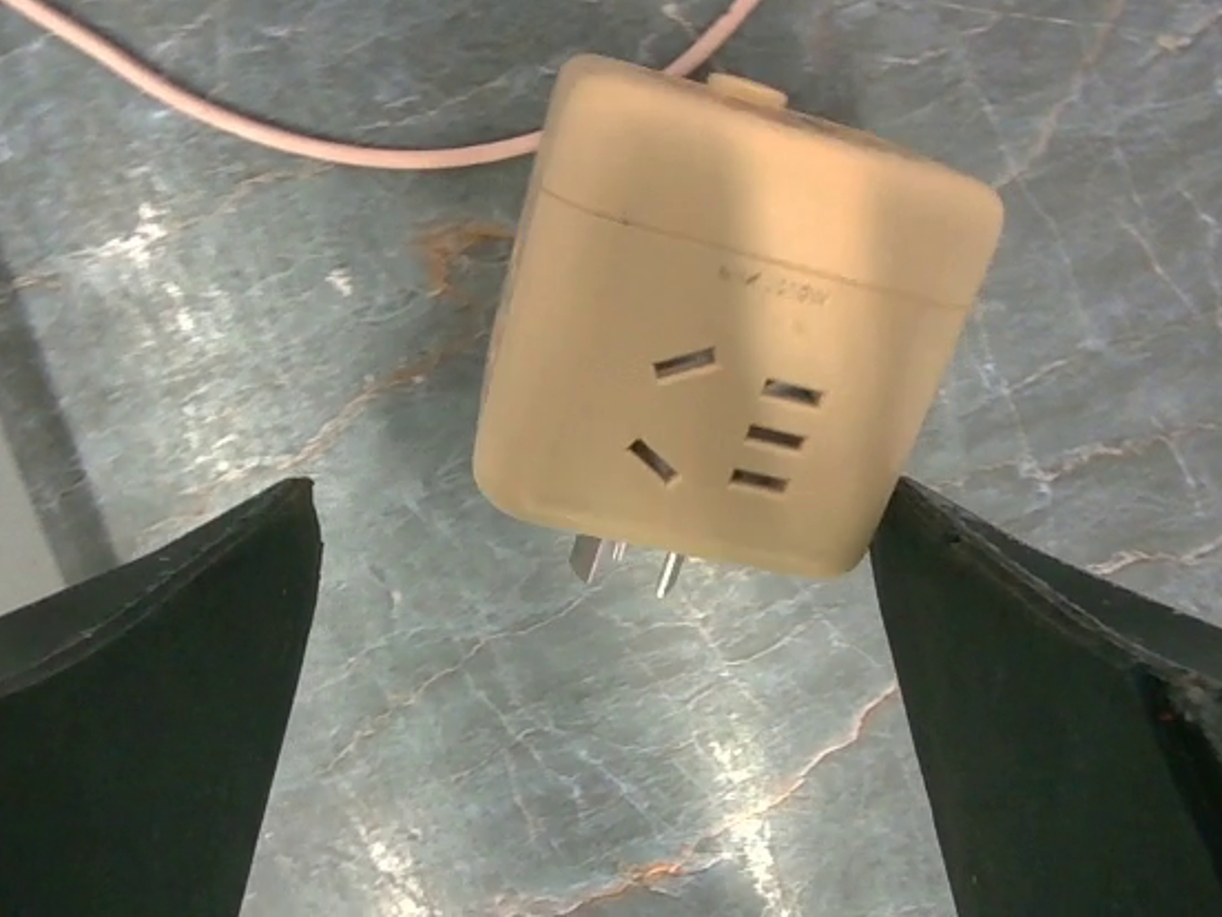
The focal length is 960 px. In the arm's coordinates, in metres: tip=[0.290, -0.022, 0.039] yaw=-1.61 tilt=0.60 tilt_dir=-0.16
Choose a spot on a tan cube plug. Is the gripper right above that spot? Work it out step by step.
Tan cube plug: at (736, 386)
Where the gripper would land: (596, 496)
Offset right in the image ≈ 0.016 m
Offset up in the image ≈ 0.024 m
Image right, in the arm's axes = (cos(yaw), sin(yaw)) = (cos(-1.61), sin(-1.61)) = (-0.039, -0.999)
Image up, in the arm's axes = (-sin(yaw), cos(yaw)) = (0.999, -0.039)
Move = offset right × image right + offset up × image up = 0.016 × (-0.039, -0.999) + 0.024 × (0.999, -0.039) = (0.023, -0.017) m
Target = tip + move = (0.290, -0.022) + (0.023, -0.017) = (0.313, -0.039) m
Distance to move = √(0.023² + (-0.017)²) = 0.029 m
Lined up (within 0.02 m)? 0.029 ≥ 0.02, so no
